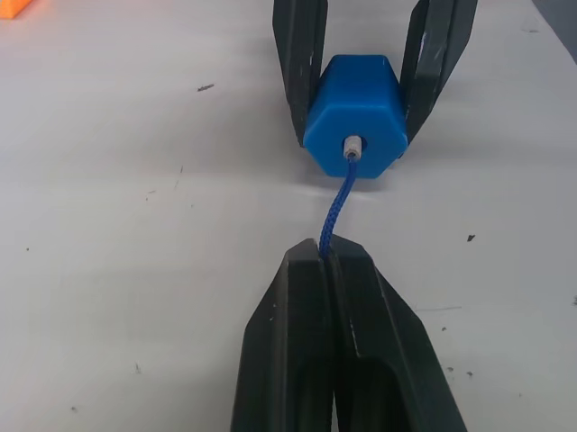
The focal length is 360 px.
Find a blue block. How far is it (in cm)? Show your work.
Location: (357, 103)
Opposite edges: (308, 115), (403, 117)
Span in pixels = √((403 - 308)² + (117 - 115)²) = 95 px
True span ≈ 2.8 cm
Depth = focal length × true span / span in pixels = 360 × 2.8 / 95 = 10.6 cm
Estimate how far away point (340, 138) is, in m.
0.108
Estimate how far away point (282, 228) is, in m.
0.115
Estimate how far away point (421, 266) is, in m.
0.106
